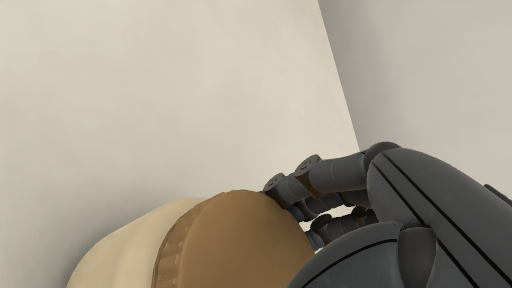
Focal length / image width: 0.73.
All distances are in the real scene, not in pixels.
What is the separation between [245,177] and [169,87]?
93 millimetres

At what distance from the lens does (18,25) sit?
0.22 meters

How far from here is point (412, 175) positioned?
9.2 cm

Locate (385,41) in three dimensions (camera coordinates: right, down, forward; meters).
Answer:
(0.206, -0.163, 0.599)

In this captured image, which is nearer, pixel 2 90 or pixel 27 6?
pixel 2 90

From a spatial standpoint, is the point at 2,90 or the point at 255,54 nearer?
the point at 2,90

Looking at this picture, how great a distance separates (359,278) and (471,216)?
0.03m

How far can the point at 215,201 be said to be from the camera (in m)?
0.14

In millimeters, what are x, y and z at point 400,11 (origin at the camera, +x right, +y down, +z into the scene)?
(227, -208, 590)

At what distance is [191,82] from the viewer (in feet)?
1.01

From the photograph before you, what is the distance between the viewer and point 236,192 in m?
0.15

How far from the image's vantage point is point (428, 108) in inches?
20.86

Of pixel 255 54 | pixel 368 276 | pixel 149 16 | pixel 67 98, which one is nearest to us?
pixel 368 276

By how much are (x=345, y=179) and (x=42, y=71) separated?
0.19 metres

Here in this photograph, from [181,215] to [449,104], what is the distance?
46.7 centimetres

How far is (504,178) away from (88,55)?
0.47m

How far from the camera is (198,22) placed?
34.5cm

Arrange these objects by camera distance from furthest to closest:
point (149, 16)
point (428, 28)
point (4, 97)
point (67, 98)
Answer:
point (428, 28) > point (149, 16) > point (67, 98) > point (4, 97)

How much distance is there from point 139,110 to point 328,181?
166 millimetres

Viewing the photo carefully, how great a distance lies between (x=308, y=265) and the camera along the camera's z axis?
85mm

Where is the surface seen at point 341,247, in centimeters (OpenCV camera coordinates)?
(1.8, 2.2, 8.1)

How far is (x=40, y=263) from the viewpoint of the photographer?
0.18 m

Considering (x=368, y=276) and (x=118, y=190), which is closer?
(x=368, y=276)
